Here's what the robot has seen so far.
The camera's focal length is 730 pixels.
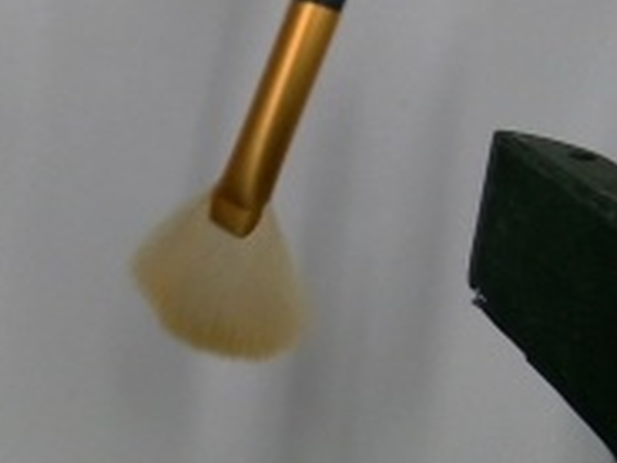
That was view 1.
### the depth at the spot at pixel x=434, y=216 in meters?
0.174 meters

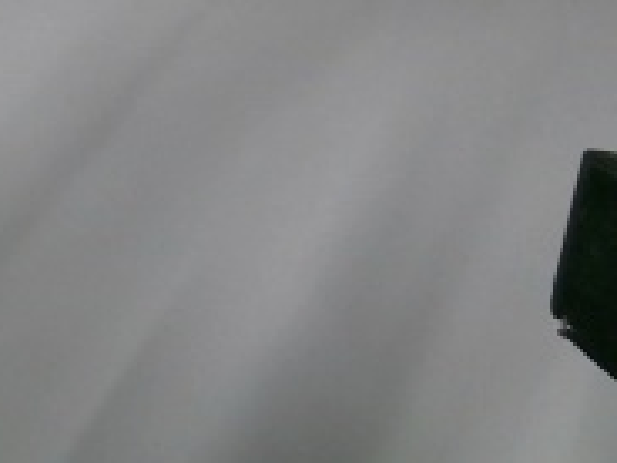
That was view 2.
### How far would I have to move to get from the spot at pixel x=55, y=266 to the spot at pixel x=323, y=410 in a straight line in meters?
0.061 meters

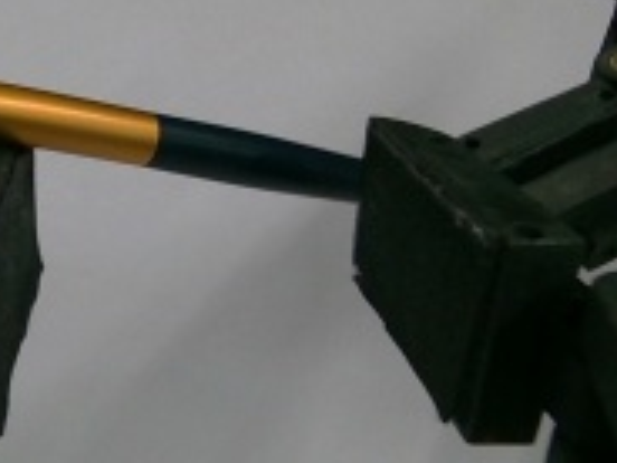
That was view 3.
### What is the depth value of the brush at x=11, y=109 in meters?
0.083 meters

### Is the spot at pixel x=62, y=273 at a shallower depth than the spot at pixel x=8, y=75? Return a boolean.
true

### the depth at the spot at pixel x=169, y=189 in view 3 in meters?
0.237 meters

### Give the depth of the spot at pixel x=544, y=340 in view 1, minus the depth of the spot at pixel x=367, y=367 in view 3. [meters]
-0.125 meters

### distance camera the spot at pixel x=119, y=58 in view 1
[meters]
0.174 meters

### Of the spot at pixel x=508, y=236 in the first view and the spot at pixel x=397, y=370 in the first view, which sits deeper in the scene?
the spot at pixel x=397, y=370 in the first view

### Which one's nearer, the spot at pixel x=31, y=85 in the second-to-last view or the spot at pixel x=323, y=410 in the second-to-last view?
the spot at pixel x=323, y=410 in the second-to-last view

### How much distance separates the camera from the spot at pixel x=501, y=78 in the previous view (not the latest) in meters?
0.190 meters

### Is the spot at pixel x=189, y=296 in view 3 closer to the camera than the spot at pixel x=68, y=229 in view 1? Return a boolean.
false

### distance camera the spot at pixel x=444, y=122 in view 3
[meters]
0.326 meters

